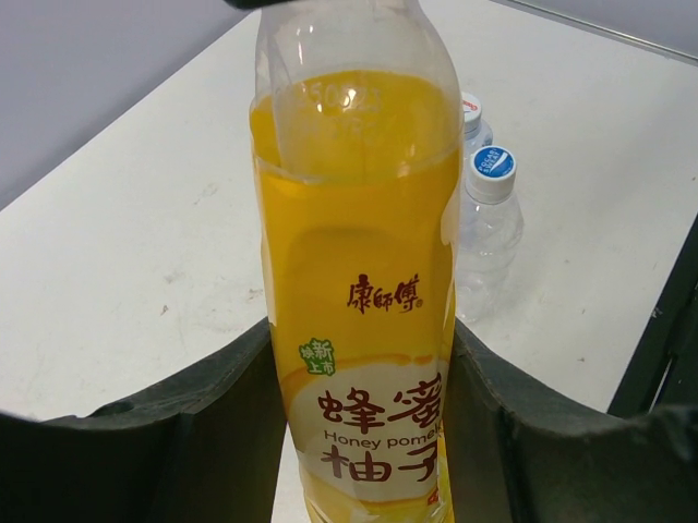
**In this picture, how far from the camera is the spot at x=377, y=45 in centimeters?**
About 8.0 cm.

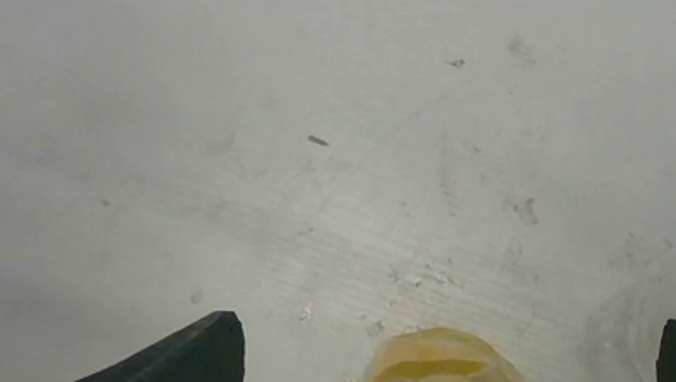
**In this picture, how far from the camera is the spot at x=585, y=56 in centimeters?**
About 42.1 cm.

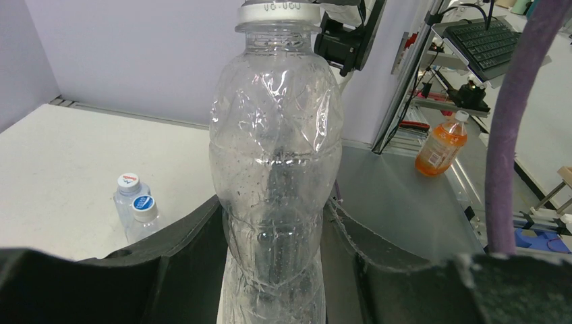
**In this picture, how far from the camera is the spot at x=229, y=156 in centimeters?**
About 10.2 cm.

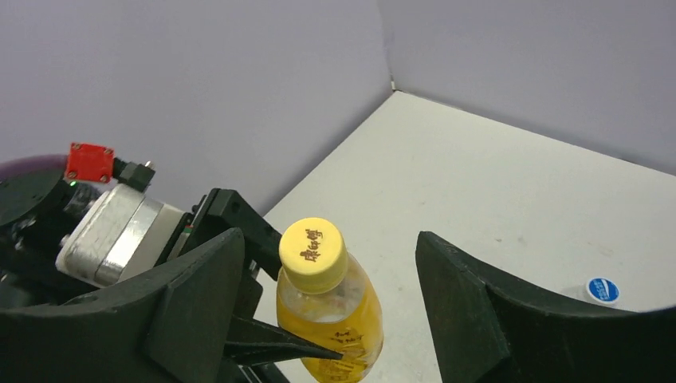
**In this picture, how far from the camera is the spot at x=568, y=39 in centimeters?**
About 58.5 cm.

